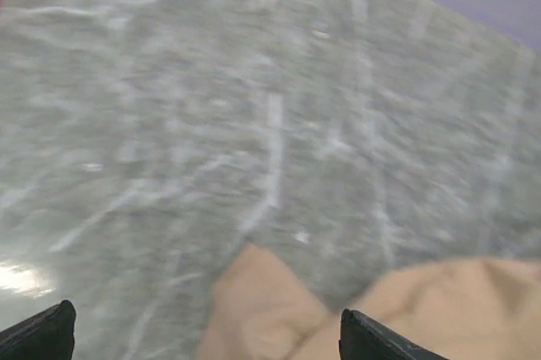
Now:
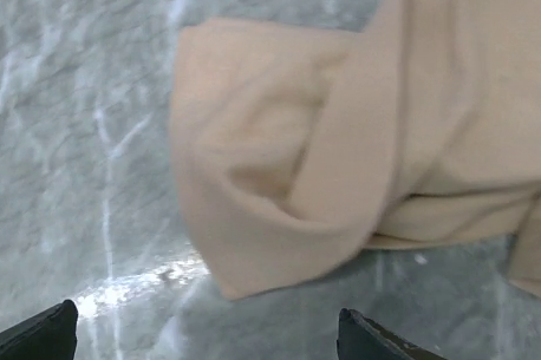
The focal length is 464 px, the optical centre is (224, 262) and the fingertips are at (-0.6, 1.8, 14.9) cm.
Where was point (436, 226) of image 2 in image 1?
out of view
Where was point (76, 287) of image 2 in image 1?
[102, 349]
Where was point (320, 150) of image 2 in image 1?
out of view
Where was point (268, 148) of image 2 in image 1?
[274, 348]
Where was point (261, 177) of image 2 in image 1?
out of view
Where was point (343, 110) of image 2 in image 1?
[314, 352]
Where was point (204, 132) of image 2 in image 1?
[250, 320]
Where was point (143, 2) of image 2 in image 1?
[232, 208]
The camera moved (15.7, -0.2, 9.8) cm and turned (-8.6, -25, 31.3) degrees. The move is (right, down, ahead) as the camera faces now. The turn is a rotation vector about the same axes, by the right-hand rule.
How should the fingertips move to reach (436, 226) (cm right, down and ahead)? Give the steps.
In image 1: out of view, so can't triangulate
Depth: about 18.8 cm
Right of the camera = (x - centre x) * depth / focal length = (436 - 224) * 18.8 / 464 = 8.6 cm
Down from the camera = (y - centre y) * depth / focal length = (226 - 262) * 18.8 / 464 = -1.5 cm
Offset = (right, down, depth) - fingertips = (8.6, -1.5, 18.8) - (-0.6, 1.8, 14.9) = (9.2, -3.3, 3.9) cm
Would closing now pinch that exact spot? no
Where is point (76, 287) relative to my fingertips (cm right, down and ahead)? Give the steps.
In image 1: (102, 349)
Lens distortion: small
With the camera's turn undone = (102, 349) rotated by (8.6, 25, -31.3) degrees = (342, 276)
Shift in x = 342 - 76 = 266 px
Pixels from centre = 342 - 224 = 118 px
Depth = (focal length * move right - pixels from centre * move ahead) / shift = (464 * 15.7 - 118 * 9.8) / 266 = (7284.8 - 1156.4) / 266 = 6128.4 / 266 = 23.0 cm
Right of the camera = (x - centre x) * depth / focal length = (76 - 224) * 23.0 / 464 = -7.3 cm
Down from the camera = (y - centre y) * depth / focal length = (287 - 262) * 23.0 / 464 = 1.2 cm
Offset = (right, down, depth) - fingertips = (-7.3, 1.2, 23.0) - (-0.6, 1.8, 14.9) = (-6.7, -0.6, 8.1) cm
Would closing now pinch that exact spot? no
